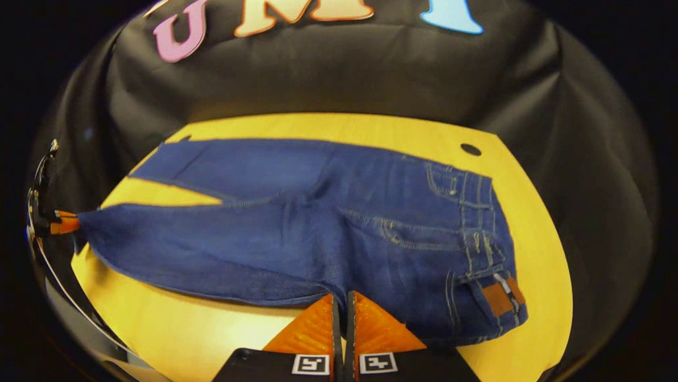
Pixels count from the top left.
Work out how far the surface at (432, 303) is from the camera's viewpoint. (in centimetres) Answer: 18.6
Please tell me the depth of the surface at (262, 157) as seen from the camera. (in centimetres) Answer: 40.1
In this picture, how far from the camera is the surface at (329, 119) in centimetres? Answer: 58.7
